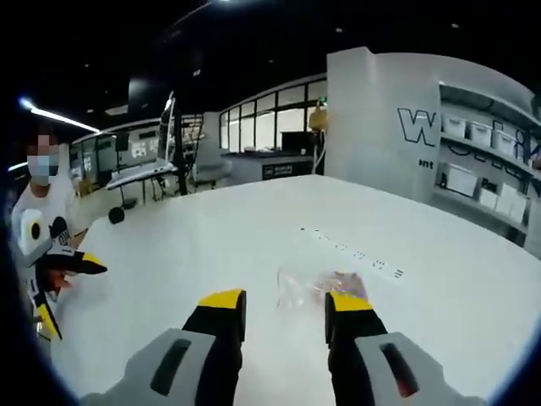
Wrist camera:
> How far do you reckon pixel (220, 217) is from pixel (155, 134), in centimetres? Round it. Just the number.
634
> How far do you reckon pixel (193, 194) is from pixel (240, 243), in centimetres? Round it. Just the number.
44
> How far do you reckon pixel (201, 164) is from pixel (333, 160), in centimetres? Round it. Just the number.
196
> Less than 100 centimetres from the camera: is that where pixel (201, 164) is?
no
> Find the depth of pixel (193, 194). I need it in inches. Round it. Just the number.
26
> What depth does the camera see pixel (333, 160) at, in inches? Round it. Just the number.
99
